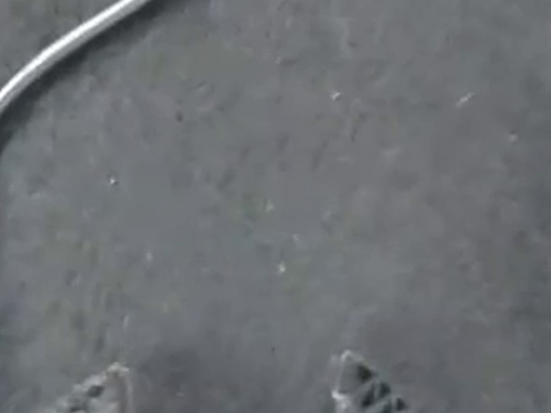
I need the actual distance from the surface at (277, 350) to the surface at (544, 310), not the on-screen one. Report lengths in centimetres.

approx. 5.0 cm

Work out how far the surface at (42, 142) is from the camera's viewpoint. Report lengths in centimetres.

approx. 12.5 cm

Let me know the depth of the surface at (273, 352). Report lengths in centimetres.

approx. 13.5 cm

